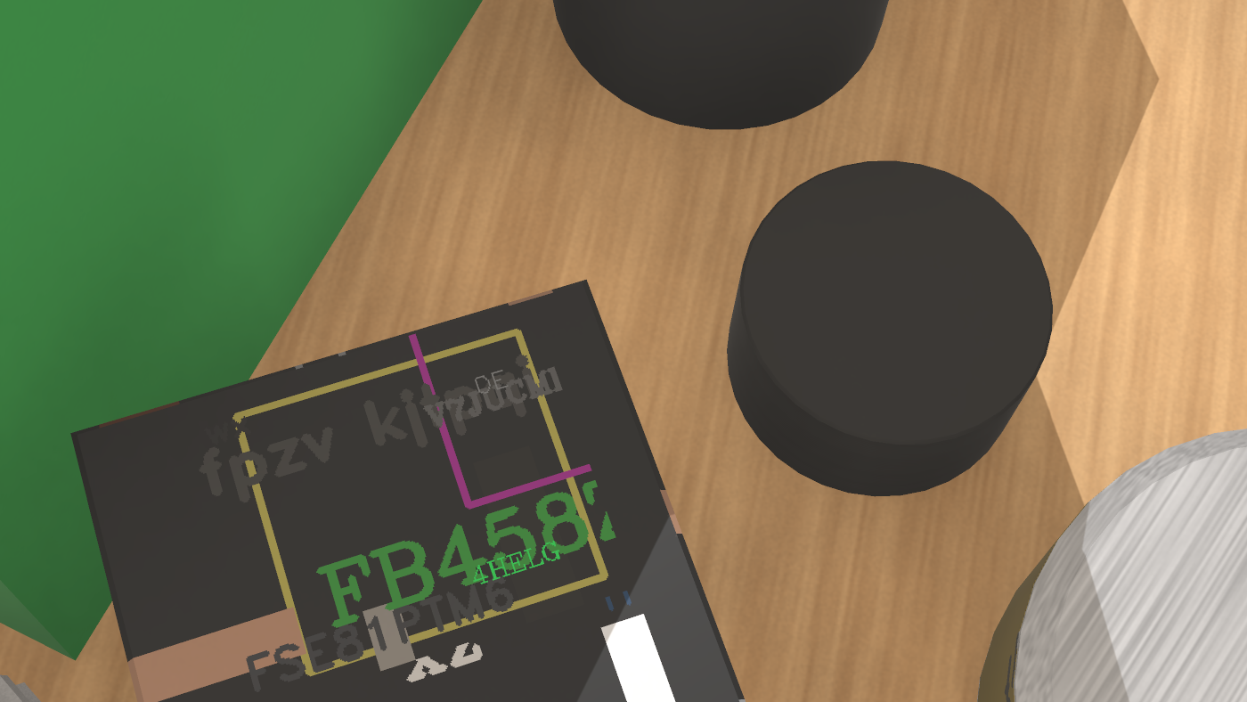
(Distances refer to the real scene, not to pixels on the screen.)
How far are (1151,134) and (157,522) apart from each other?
19.1cm

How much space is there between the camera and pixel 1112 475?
30.0 cm

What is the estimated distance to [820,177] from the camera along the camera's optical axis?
0.29 metres

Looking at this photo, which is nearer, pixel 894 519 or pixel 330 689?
pixel 330 689

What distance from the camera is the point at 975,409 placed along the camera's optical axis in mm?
278

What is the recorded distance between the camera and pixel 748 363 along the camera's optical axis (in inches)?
11.27

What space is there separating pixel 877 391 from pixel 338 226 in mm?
95

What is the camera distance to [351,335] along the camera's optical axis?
1.001ft

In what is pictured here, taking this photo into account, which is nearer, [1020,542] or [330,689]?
[330,689]

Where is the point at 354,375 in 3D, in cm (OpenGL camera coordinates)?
(-3.2, -0.3, -22.5)

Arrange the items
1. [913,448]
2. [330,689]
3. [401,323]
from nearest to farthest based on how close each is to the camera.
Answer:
[330,689], [913,448], [401,323]

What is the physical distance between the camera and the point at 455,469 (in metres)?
0.22

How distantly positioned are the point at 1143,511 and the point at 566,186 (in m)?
0.11

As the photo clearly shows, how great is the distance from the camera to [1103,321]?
311mm

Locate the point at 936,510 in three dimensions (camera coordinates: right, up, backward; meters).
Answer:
(0.050, -0.025, -0.296)

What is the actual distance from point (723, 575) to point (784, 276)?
4.7cm

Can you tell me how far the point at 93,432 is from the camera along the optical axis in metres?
0.22

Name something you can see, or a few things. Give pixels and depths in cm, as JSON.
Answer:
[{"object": "cylinder", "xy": [886, 327], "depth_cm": 28.2}]
